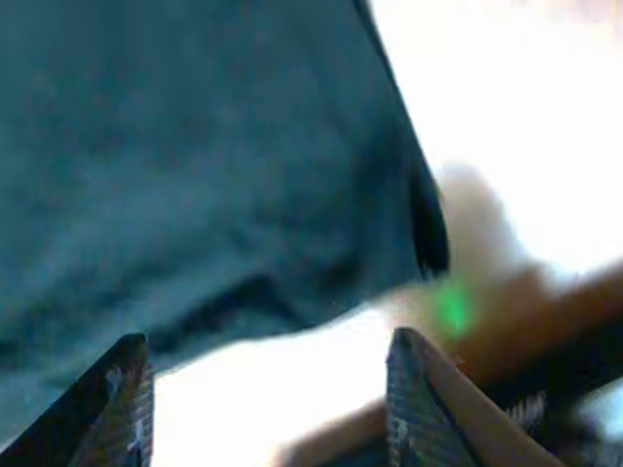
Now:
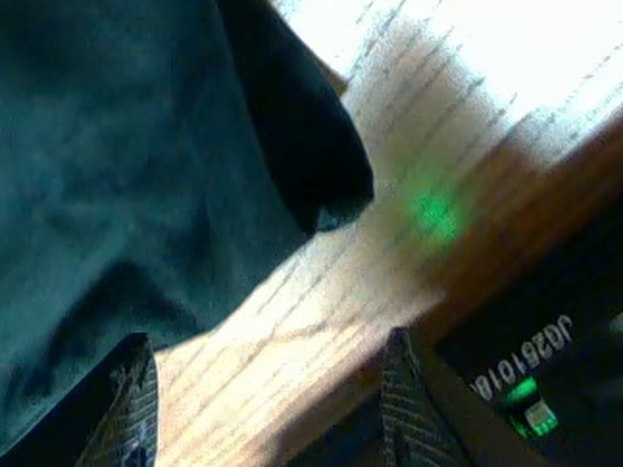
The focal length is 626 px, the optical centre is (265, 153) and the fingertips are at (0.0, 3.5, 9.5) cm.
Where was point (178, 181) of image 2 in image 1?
[335, 229]
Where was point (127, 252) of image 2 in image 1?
[270, 268]
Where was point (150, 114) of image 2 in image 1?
[337, 183]
